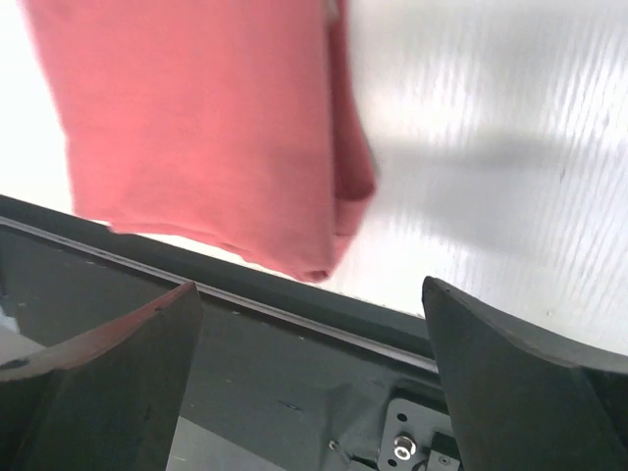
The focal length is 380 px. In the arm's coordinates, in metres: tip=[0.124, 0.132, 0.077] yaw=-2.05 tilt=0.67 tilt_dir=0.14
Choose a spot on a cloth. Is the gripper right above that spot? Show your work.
Cloth: pixel (210, 122)
Where the gripper would land: (366, 233)
Error right in the image ≈ -0.085 m
Error up in the image ≈ 0.057 m
Image right, in the arm's axes = (cos(yaw), sin(yaw)) = (cos(-2.05), sin(-2.05)) = (-0.461, -0.887)
Image up, in the arm's axes = (-sin(yaw), cos(yaw)) = (0.887, -0.461)
Move = error right · image right + error up · image up = -0.085 · (-0.461, -0.887) + 0.057 · (0.887, -0.461) = (0.090, 0.049) m
Target = tip + move = (0.124, 0.132) + (0.090, 0.049) = (0.214, 0.181) m
Distance to move = √(0.090² + 0.049²) = 0.102 m
Lined up (within 0.02 m)? 0.102 ≥ 0.02, so no
